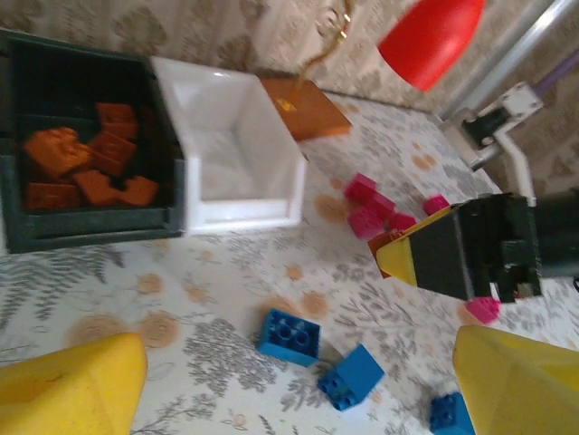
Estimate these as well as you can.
What's the overall length of the blue lego at (x=348, y=384)? Report lengths in centimetres.
Answer: 4.9
I'd like to know the width of the blue lego at (x=348, y=384). Report lengths in centimetres.
Answer: 3.1
Which is nearer in depth, the white rectangular plastic bin at (x=246, y=162) or the floral-printed table covering at (x=195, y=294)?
Answer: floral-printed table covering
Tell me which of the black bin at (x=55, y=82) and the blue lego at (x=348, y=384) sits nearer to the lens.
Answer: blue lego
